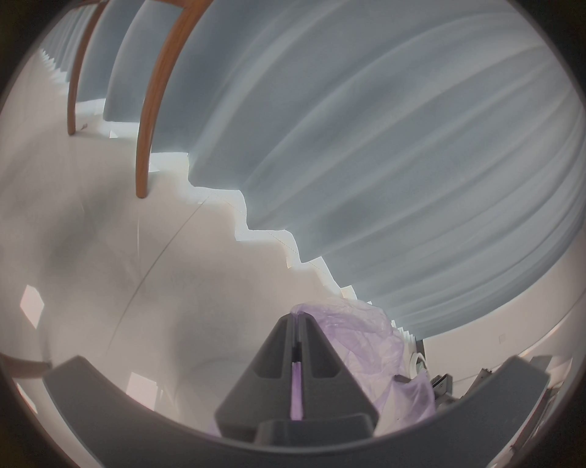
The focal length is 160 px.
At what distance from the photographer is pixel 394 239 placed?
455 millimetres

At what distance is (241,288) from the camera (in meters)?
0.381

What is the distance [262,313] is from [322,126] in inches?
18.33

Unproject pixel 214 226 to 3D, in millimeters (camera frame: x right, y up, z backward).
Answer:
(-211, 22, -399)

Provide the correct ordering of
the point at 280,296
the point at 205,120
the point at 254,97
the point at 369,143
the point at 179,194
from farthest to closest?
the point at 280,296
the point at 179,194
the point at 205,120
the point at 369,143
the point at 254,97

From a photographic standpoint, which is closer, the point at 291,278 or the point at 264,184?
the point at 264,184

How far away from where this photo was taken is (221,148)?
288 millimetres

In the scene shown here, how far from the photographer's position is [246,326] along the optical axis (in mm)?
343

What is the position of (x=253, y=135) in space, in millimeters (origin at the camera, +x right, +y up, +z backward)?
(-82, 205, -287)

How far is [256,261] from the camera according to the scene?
1.488 feet

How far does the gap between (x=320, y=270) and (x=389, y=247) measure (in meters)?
0.275

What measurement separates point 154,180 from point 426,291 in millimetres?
1078

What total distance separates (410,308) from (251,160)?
1.007 metres

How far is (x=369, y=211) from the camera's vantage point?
387 mm

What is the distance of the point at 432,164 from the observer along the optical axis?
0.273 meters

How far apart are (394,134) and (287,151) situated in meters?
0.228

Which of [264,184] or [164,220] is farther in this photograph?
[264,184]

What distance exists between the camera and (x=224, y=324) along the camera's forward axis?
307mm

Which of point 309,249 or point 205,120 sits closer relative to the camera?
point 205,120

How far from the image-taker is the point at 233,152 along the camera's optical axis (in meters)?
0.314

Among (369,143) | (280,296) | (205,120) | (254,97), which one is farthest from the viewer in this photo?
(280,296)

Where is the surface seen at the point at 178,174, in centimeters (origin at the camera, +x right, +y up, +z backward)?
(-32.7, 17.3, -37.2)

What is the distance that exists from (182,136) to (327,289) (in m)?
0.733
